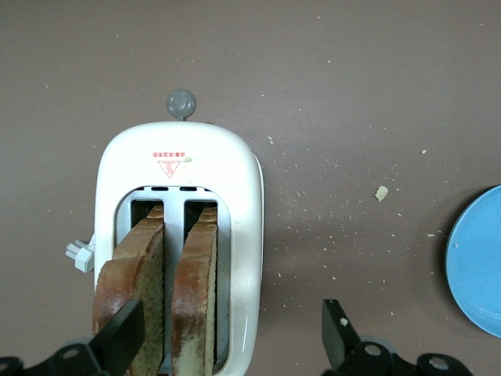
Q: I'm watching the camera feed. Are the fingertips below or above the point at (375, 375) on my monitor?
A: Above
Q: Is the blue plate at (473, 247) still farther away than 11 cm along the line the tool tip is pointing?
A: Yep
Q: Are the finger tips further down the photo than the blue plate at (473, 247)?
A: Yep
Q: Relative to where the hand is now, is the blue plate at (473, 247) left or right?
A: right
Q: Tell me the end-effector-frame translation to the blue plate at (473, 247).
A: Right: 28.9 cm, down: 2.7 cm and forward: 21.4 cm
